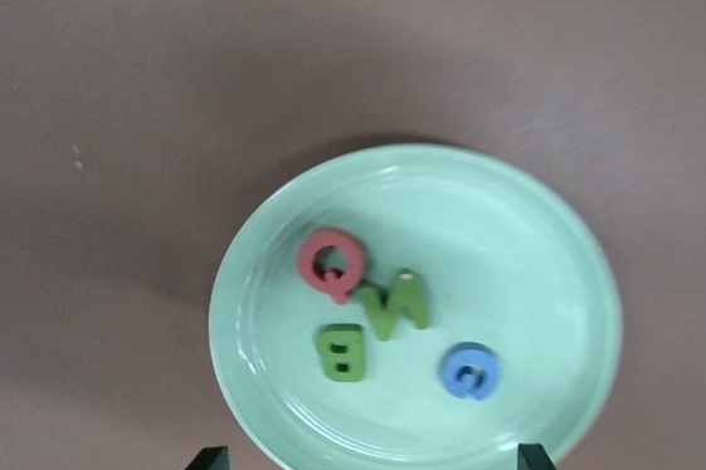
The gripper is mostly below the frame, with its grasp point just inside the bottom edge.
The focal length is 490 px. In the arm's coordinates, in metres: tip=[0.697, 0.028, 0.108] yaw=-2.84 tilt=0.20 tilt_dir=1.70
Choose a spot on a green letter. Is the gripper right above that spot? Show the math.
Green letter: pixel (407, 298)
Where the gripper would land: (389, 335)
Error right in the picture: about 0.010 m
Error up in the picture: about 0.021 m
Picture right, in the arm's axes = (cos(yaw), sin(yaw)) = (cos(-2.84), sin(-2.84)) = (-0.955, -0.297)
Picture up, in the arm's axes = (-sin(yaw), cos(yaw)) = (0.297, -0.955)
Move = error right * picture right + error up * picture up = 0.010 * (-0.955, -0.297) + 0.021 * (0.297, -0.955) = (-0.003, -0.023) m
New position = tip + move = (0.697, 0.028) + (-0.003, -0.023) = (0.694, 0.005) m
Length of the move = sqrt((-0.003)^2 + (-0.023)^2) = 0.023 m
Lined up (within 0.02 m)? 0.023 >= 0.02, so no
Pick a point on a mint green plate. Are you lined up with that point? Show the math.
Mint green plate: pixel (512, 270)
Where the gripper would land: (389, 335)
Error right in the picture: about 0.063 m
Error up in the picture: about 0.034 m
Picture right, in the arm's axes = (cos(yaw), sin(yaw)) = (cos(-2.84), sin(-2.84)) = (-0.955, -0.297)
Picture up, in the arm's axes = (-sin(yaw), cos(yaw)) = (0.297, -0.955)
Move = error right * picture right + error up * picture up = 0.063 * (-0.955, -0.297) + 0.034 * (0.297, -0.955) = (-0.050, -0.051) m
New position = tip + move = (0.697, 0.028) + (-0.050, -0.051) = (0.647, -0.023) m
Length of the move = sqrt((-0.050)^2 + (-0.051)^2) = 0.071 m
Lined up (within 0.02 m)? 0.071 >= 0.02, so no
